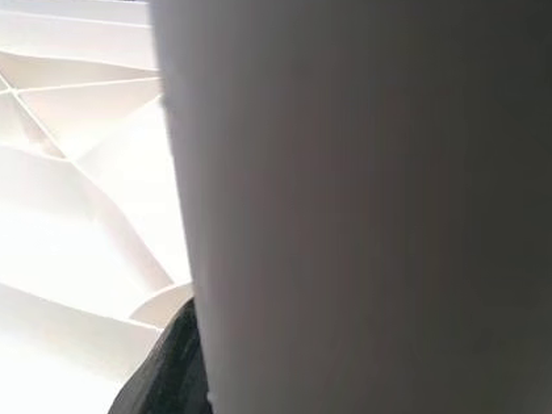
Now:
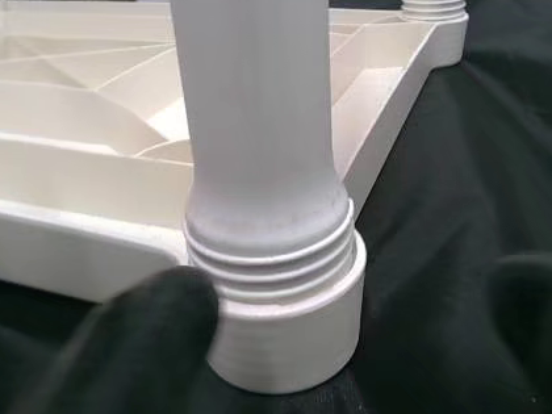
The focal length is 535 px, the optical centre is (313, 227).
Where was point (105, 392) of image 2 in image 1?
on the gripper
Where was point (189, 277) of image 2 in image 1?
on the gripper
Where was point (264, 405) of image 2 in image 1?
out of view
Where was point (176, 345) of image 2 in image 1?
on the gripper
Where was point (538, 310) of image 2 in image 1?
on the gripper
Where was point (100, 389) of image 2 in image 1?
on the gripper
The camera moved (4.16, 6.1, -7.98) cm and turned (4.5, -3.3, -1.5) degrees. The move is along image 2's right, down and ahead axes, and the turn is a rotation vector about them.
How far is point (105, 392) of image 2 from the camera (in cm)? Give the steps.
Match in image 1: it moves with the camera, so can't triangulate
Depth by eye ≈ 6.1 cm
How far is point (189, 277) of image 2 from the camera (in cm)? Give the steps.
Match in image 1: it moves with the camera, so can't triangulate
Depth by eye ≈ 9.4 cm
